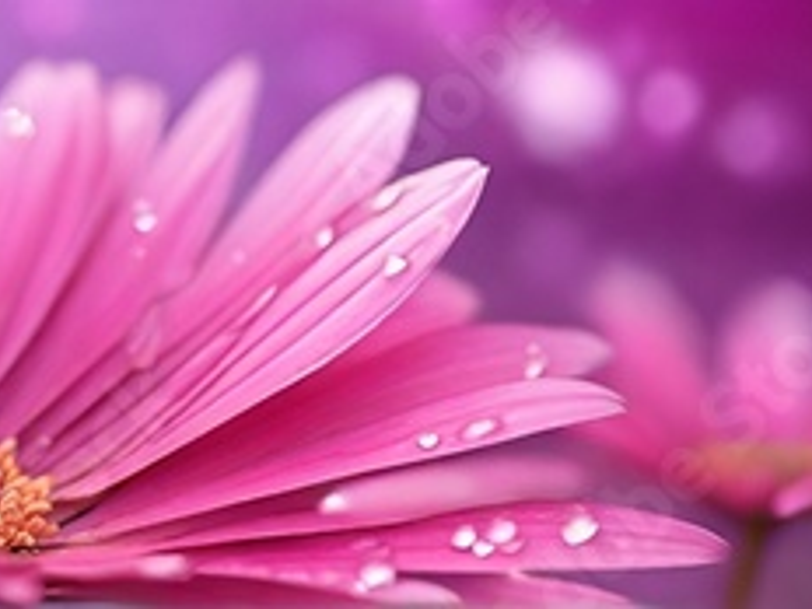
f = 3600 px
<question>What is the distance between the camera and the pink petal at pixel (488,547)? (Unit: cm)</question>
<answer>17.0</answer>
